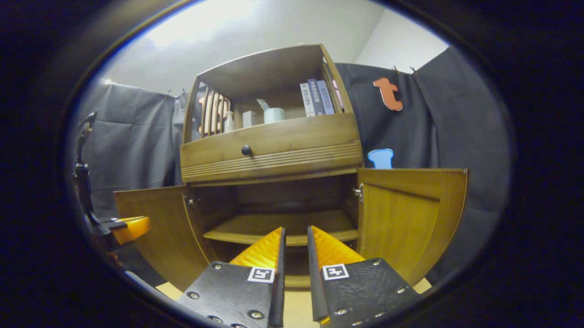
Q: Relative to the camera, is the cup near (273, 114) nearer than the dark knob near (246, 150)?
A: No
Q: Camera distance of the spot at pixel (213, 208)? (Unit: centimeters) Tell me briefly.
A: Somewhere near 55.3 cm.
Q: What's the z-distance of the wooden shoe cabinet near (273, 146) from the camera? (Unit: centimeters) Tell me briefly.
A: Somewhere near 36.3 cm.
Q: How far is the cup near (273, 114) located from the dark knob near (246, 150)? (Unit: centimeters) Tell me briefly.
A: Best guess: 23.0 cm.
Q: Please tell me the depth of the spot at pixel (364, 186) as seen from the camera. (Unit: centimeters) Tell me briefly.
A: Approximately 32.2 cm.
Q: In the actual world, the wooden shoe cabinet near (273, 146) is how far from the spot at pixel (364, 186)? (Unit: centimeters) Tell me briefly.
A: 25.3 cm or so.
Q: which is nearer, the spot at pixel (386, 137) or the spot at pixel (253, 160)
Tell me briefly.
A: The spot at pixel (253, 160), it seems.
